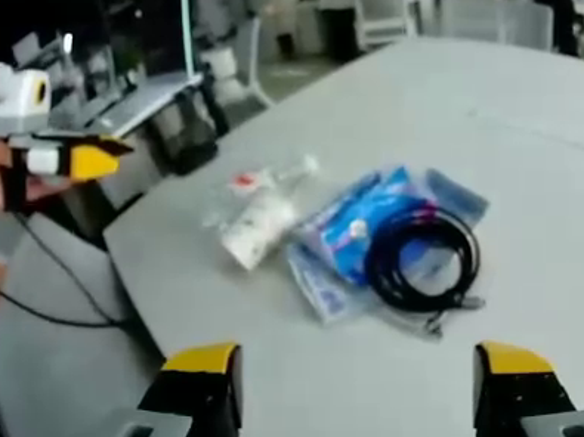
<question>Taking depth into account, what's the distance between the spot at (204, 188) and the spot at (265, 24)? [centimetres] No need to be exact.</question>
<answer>425 centimetres</answer>
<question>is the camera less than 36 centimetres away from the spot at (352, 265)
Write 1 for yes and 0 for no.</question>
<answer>1</answer>
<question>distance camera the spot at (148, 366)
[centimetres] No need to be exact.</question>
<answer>31 centimetres</answer>
